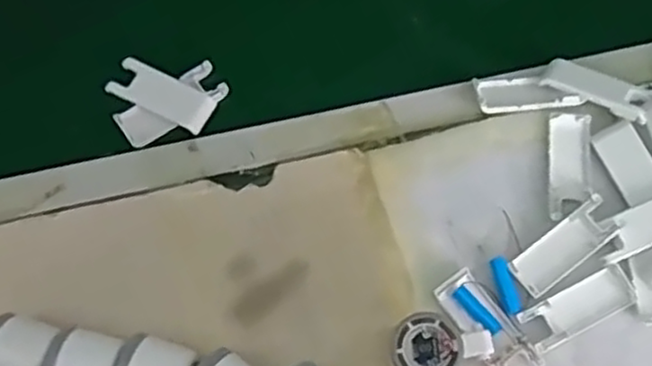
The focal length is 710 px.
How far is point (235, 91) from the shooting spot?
2.240 feet

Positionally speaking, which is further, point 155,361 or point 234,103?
point 234,103

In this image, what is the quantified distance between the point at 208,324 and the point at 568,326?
31.3 centimetres

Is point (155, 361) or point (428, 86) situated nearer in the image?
point (155, 361)

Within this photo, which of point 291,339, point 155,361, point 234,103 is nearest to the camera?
point 155,361

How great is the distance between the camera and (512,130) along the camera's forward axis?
67.1 centimetres

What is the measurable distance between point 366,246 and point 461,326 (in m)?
0.110

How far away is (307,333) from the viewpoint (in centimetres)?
61.8

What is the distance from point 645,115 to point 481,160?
0.153 metres

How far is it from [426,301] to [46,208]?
34.8 cm

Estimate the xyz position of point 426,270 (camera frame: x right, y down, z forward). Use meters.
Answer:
(0.090, 0.078, 0.629)

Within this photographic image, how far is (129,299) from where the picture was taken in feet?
2.051

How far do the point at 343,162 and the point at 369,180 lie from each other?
0.095ft

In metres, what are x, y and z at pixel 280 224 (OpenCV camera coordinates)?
(-0.041, 0.038, 0.649)

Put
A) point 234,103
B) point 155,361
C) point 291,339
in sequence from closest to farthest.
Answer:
point 155,361 < point 291,339 < point 234,103

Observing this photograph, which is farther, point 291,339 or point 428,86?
point 428,86

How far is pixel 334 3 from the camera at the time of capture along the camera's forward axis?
697 mm

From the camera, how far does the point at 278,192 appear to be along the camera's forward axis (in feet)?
2.152

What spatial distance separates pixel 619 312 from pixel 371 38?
0.343m

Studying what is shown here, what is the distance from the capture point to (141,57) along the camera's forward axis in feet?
2.250

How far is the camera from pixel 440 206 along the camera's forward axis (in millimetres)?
649

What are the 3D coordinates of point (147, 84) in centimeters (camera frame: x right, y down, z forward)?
(-16.7, -9.2, 68.0)

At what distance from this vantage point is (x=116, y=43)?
26.97 inches
